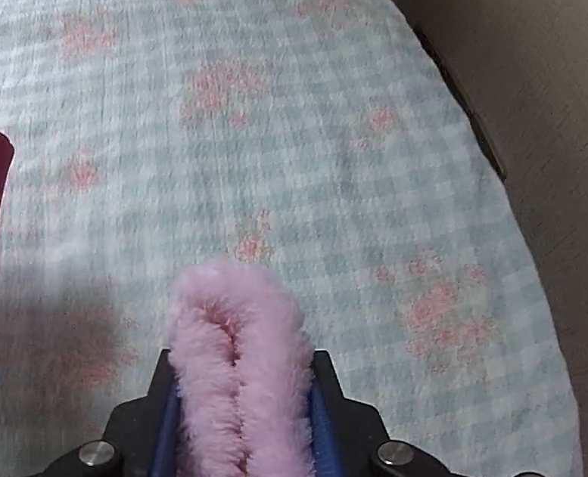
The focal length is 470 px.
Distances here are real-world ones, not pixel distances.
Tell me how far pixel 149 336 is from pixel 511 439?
17.3 cm

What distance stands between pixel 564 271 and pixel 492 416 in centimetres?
26.8

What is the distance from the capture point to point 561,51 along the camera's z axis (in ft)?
1.113

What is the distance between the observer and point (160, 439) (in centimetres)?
7.8

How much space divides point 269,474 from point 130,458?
0.032 meters

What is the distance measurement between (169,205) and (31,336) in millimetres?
93

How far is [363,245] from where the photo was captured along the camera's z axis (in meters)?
0.220

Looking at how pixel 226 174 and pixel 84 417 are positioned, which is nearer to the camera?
pixel 84 417

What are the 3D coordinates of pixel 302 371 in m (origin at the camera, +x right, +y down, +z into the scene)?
(0.002, 0.031, 0.104)

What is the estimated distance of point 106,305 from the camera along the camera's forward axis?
0.652 feet

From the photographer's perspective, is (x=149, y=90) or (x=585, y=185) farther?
(x=585, y=185)

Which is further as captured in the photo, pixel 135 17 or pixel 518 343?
pixel 135 17

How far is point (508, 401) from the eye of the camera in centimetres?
18.9

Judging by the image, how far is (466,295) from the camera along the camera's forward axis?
210mm

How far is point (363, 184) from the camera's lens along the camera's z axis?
23.3 centimetres

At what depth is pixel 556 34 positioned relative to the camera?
1.114ft

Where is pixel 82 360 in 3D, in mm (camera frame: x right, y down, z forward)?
(-94, 55, 187)

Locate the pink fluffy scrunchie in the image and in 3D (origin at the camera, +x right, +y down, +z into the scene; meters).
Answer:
(244,428), at (-0.010, 0.041, 0.095)
